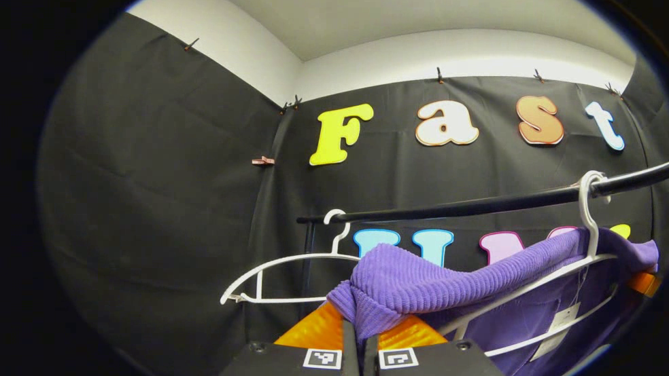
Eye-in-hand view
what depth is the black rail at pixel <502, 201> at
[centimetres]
16.4 centimetres
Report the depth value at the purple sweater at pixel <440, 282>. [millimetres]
103 millimetres
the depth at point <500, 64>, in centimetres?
85.1 centimetres
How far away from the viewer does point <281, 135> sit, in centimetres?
120.0 centimetres
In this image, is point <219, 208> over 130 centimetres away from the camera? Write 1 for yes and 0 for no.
0
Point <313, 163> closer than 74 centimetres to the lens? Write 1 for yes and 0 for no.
0
